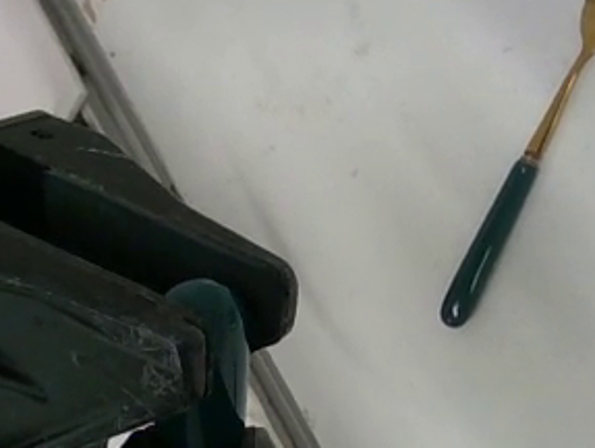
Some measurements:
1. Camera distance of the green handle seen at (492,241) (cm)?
approx. 38.1 centimeters
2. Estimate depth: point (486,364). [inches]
approx. 15.3 inches
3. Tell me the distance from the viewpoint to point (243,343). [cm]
approx. 12.9 centimeters
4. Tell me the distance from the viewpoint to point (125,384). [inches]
approx. 4.8 inches
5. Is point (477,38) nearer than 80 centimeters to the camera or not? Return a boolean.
true
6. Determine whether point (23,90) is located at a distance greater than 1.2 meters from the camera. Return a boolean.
false
